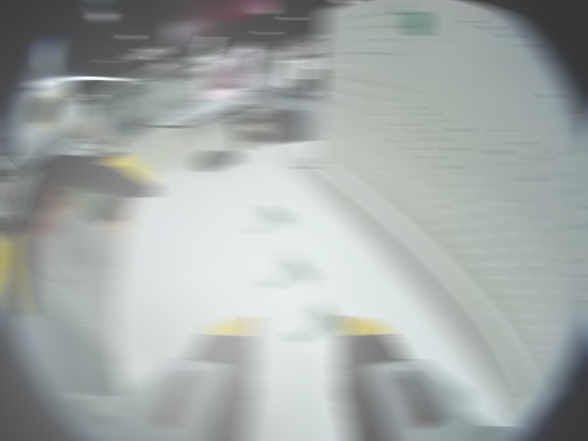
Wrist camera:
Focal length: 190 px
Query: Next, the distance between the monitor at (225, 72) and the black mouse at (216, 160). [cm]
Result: 47.4 centimeters
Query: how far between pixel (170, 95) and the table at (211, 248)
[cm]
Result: 662.7 centimeters
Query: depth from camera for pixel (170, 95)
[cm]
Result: 392.1 centimeters
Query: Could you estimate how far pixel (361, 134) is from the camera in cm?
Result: 28.5 centimeters
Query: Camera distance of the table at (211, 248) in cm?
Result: 23.4 centimeters
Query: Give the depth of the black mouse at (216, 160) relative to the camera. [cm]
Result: 39.5 centimeters
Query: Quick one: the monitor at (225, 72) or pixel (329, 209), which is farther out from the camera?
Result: The monitor at (225, 72)
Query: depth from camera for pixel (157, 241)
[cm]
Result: 23.7 centimeters
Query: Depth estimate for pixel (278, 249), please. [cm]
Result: 24.0 centimeters
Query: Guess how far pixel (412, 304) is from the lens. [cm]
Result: 18.2 centimeters
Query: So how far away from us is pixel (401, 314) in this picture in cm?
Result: 17.4 centimeters
